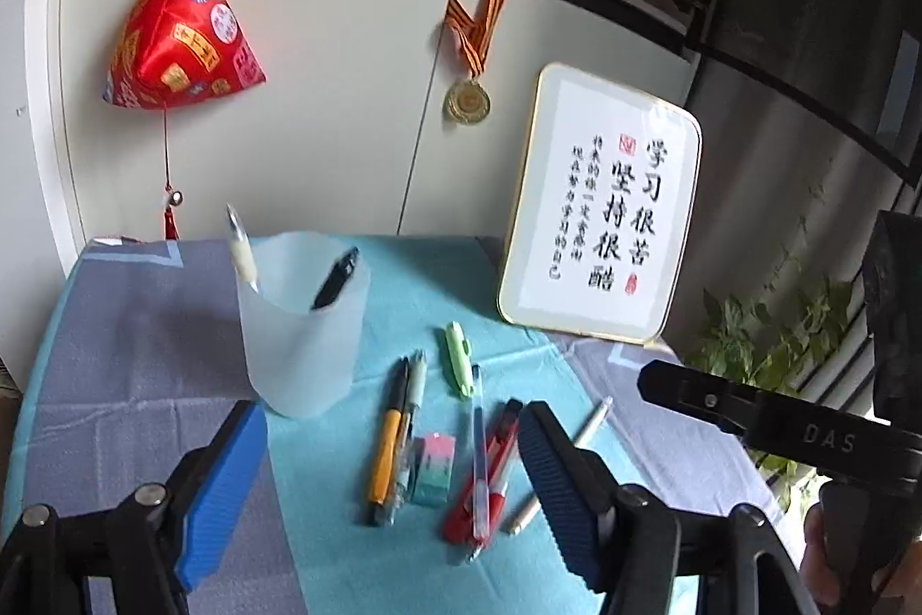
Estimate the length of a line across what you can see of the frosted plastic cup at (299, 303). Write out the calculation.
Actual size ≈ 11.5 cm
Edges: (280, 413), (312, 233)
Size in the image = sqrt((312 - 280)^2 + (413 - 233)^2) = 183 px
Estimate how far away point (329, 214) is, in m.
0.65
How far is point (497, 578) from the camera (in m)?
0.20
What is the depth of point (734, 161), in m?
0.63
